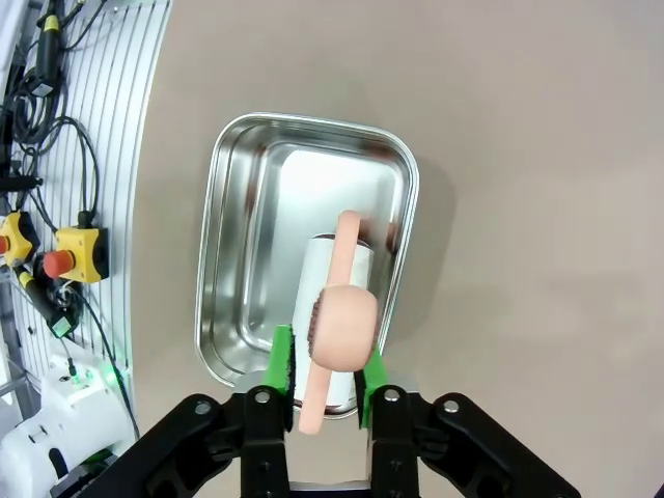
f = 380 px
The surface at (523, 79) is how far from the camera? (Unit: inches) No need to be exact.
9 in from the camera.
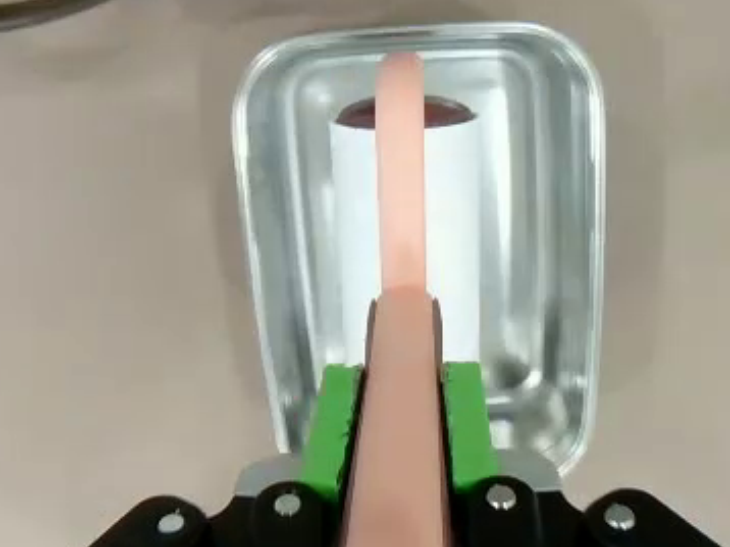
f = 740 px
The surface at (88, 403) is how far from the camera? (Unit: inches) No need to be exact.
14 in from the camera.
